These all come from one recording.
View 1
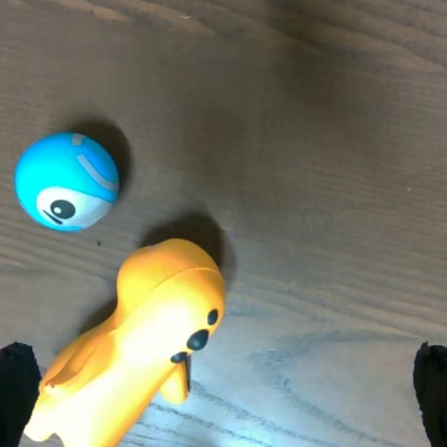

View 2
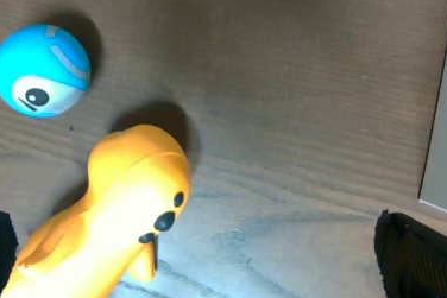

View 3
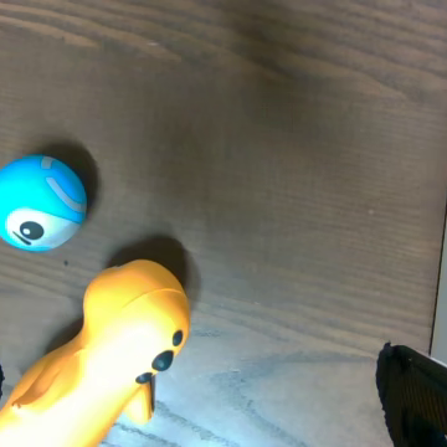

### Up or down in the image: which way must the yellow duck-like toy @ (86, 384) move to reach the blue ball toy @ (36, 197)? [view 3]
up

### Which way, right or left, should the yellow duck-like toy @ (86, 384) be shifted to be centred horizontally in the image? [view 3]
right

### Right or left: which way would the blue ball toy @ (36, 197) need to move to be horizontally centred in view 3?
right

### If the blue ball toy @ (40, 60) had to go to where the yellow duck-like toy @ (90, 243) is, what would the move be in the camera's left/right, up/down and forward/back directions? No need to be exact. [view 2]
right 3 cm, then down 10 cm, then back 1 cm

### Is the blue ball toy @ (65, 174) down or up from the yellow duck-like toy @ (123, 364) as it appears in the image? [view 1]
up

